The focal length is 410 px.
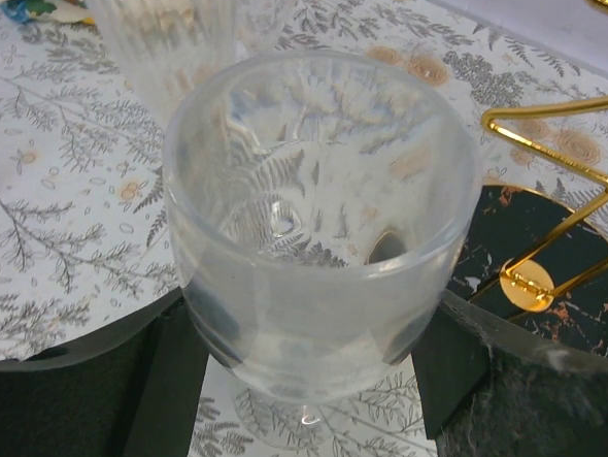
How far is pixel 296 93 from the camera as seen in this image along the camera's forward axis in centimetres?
9.6

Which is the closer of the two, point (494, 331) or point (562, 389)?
point (562, 389)

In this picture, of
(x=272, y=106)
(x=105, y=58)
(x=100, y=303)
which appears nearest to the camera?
(x=272, y=106)

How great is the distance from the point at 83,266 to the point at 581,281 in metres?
0.292

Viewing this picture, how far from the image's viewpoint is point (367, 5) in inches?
16.22

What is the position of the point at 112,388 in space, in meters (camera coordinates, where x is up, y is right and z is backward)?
(-0.029, -0.035, -0.074)

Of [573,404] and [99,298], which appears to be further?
[99,298]

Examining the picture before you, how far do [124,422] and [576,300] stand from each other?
262mm

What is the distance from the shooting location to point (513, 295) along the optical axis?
0.795ft

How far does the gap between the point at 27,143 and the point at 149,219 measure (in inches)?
4.46

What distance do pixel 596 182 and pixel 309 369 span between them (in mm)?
157

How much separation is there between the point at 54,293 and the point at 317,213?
192 mm

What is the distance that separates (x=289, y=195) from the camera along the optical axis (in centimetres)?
12.7

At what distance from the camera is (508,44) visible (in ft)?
1.318

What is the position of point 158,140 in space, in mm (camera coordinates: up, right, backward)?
(66, -109, -303)

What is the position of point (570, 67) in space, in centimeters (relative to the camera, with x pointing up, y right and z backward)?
(16.1, 26.6, -39.2)

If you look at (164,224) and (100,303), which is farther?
(164,224)

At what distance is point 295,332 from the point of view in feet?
0.239

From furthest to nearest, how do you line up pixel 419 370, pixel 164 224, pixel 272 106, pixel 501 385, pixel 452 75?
pixel 452 75 → pixel 164 224 → pixel 419 370 → pixel 272 106 → pixel 501 385

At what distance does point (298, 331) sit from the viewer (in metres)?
0.072

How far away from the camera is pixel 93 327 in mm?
233

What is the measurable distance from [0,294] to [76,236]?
0.169 feet

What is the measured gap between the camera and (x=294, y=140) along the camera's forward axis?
0.109m
